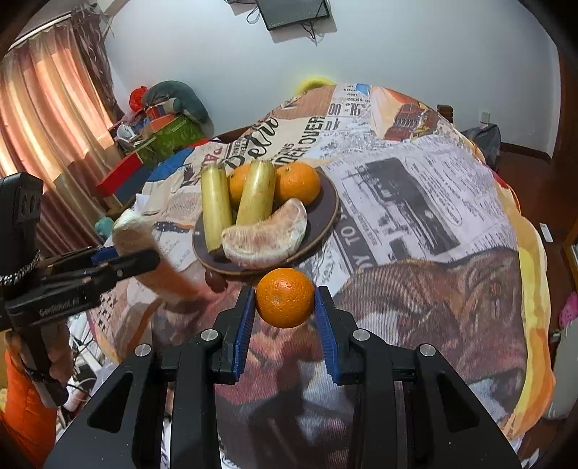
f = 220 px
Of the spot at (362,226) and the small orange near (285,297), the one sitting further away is the spot at (362,226).
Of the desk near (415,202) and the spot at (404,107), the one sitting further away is the spot at (404,107).
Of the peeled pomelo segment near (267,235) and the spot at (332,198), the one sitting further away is the spot at (332,198).
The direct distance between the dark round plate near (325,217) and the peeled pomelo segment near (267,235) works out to 7.1 cm.
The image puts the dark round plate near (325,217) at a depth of 24.2 cm.
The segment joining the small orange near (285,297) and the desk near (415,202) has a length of 21.8 cm.
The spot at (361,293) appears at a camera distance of 17.9 cm.
